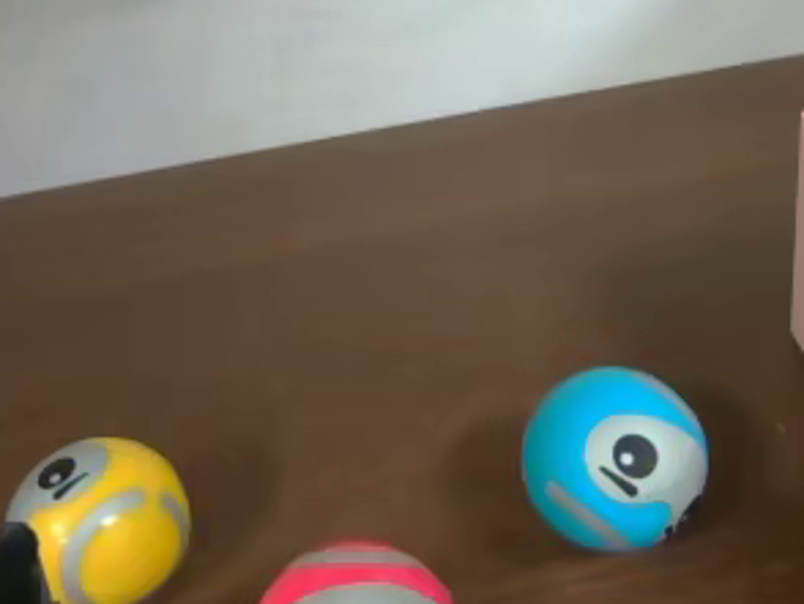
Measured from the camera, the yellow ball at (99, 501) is 27.6 cm away.
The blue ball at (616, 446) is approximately 5.6 cm in width.
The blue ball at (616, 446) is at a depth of 26.3 cm.
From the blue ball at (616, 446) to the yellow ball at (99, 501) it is 16.1 cm.
